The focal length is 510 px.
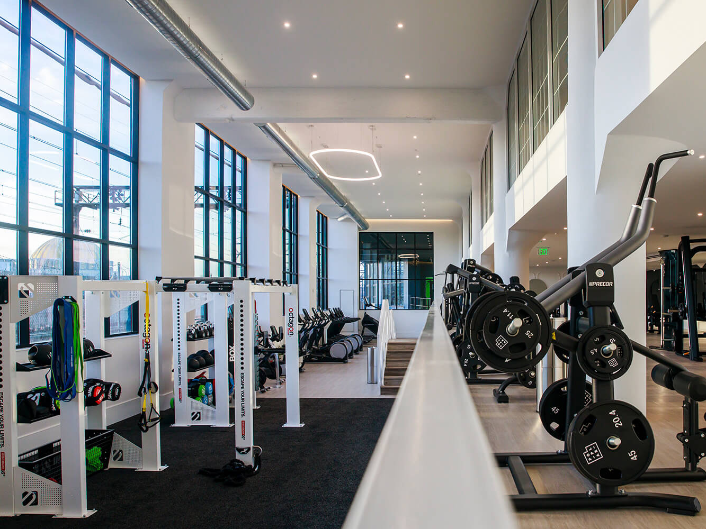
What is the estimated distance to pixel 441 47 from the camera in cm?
729

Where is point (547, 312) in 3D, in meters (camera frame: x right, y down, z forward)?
(1.20, 0.30, 3.12)

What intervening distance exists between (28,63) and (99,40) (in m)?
1.32

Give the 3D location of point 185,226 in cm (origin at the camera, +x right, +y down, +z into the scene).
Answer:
(-284, -65, 866)

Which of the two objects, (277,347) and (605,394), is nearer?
(605,394)

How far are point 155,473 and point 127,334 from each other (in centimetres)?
318

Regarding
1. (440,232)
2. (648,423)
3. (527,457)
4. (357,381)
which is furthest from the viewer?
(440,232)

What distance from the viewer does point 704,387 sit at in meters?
3.07

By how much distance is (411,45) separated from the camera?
722cm

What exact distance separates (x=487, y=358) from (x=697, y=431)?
1594 millimetres

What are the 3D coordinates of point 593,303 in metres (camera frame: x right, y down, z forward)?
(1.52, 0.25, 3.18)

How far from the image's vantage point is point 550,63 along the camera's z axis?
20.3 feet

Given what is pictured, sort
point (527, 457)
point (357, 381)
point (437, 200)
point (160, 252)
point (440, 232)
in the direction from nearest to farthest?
point (527, 457) < point (160, 252) < point (357, 381) < point (437, 200) < point (440, 232)

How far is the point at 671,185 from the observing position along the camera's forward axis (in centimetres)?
662

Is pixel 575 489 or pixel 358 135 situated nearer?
pixel 575 489

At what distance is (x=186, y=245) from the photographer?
8.69 metres

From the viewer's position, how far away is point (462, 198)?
18426 mm

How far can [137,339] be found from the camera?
24.4 ft

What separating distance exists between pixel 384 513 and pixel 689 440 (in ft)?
12.7

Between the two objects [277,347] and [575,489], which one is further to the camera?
[277,347]

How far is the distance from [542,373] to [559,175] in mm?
2245

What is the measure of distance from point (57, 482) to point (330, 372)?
7.49 m

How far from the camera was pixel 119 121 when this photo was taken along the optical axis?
24.9 ft
